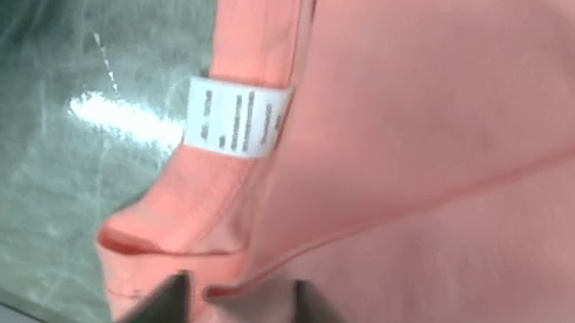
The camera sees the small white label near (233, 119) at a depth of 19.8 centimetres.
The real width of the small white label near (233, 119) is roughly 3.4 centimetres.
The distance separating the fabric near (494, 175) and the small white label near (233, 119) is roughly 9.5 centimetres.
